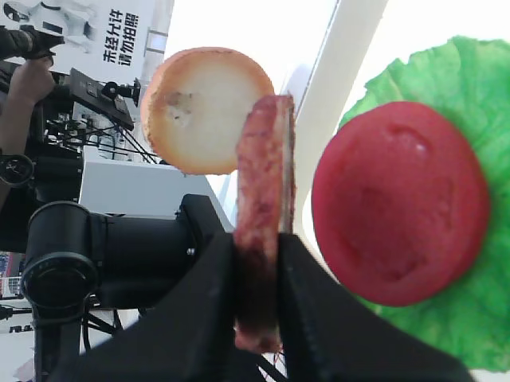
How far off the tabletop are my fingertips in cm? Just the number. 9.3
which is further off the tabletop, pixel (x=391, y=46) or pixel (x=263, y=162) pixel (x=263, y=162)
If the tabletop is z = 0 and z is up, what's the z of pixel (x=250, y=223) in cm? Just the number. 10.3
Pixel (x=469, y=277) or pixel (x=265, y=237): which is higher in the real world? pixel (x=265, y=237)
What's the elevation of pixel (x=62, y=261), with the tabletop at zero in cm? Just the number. 13.9
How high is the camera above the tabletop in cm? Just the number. 15.0
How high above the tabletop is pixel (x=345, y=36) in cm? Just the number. 1.5
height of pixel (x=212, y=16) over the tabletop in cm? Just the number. 0.0
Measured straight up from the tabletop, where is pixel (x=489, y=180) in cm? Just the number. 2.3
